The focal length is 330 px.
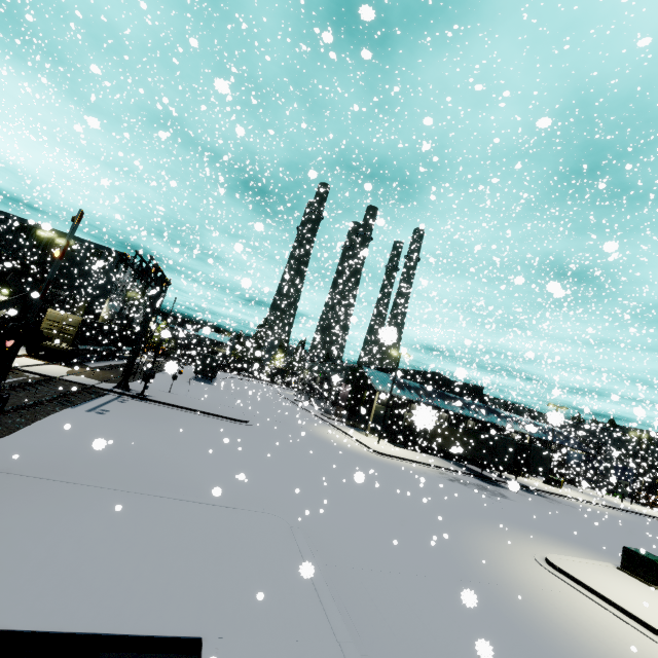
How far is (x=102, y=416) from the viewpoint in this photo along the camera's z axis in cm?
1700

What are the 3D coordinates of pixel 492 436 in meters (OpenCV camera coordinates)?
(15.63, 10.24, 31.36)

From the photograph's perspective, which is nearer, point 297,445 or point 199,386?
point 297,445

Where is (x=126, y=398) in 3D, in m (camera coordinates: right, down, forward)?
(-14.05, 4.83, 22.88)

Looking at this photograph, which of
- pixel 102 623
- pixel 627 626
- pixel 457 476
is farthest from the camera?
pixel 457 476

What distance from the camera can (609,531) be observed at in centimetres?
2497

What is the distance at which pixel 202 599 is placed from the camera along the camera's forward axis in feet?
20.5

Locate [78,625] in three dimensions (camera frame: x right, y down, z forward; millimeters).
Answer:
(-3831, 4540, 5035)

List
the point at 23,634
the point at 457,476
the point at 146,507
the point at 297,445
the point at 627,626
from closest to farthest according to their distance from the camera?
the point at 23,634
the point at 146,507
the point at 627,626
the point at 297,445
the point at 457,476

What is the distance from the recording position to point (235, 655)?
5.29m

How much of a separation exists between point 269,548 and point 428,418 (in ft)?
27.6

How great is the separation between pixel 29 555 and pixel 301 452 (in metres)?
16.5

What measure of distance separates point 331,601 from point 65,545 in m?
5.66

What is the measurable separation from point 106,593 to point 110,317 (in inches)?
2512

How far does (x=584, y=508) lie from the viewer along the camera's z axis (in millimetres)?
32438

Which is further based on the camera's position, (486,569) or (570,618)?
(486,569)

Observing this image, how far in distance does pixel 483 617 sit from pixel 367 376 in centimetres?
3239

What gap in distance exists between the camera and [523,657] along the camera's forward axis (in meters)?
7.70

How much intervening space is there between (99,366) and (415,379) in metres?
38.0

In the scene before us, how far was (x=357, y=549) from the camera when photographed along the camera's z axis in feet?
34.8

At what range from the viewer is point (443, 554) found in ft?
39.8

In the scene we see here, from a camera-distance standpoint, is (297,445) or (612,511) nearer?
(297,445)

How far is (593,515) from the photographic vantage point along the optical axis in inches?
1175
